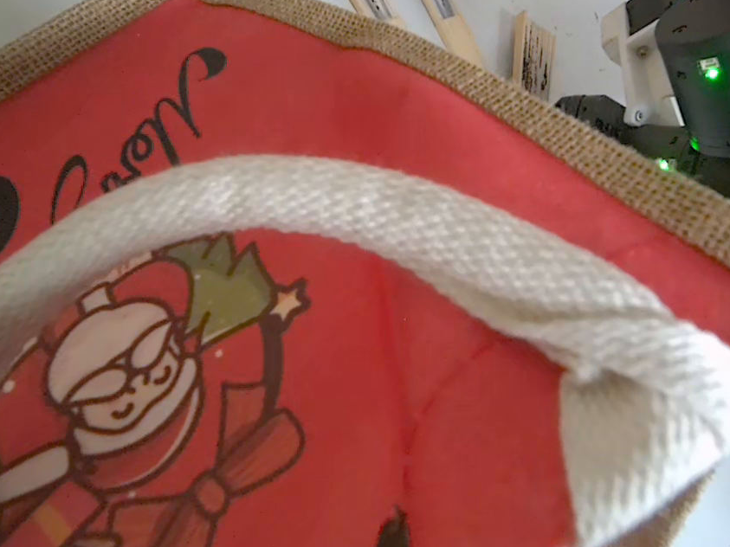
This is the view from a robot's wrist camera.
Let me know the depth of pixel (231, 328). around 14.7 cm
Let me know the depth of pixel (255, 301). around 14.8 cm
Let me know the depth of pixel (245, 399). around 13.8 cm
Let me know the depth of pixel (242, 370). around 14.2 cm
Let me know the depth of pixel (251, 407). around 13.7 cm
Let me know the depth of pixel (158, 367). around 15.1 cm
